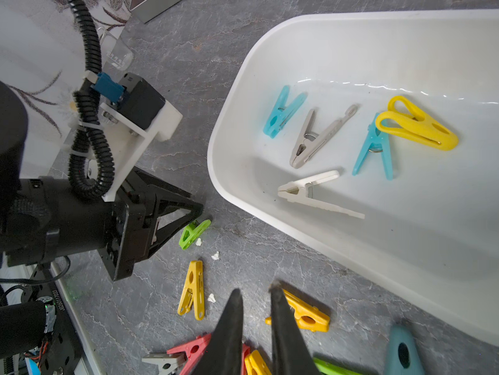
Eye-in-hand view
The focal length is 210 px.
### Which would survive longer if the image were gradually cropped from the left: the green clothespin at (x=194, y=233) or the yellow clothespin at (x=304, y=317)?
The yellow clothespin

### Would it be wrong to deny that the yellow clothespin at (x=304, y=317) is to the right of the green clothespin at (x=194, y=233), from the camera's perspective?
Yes

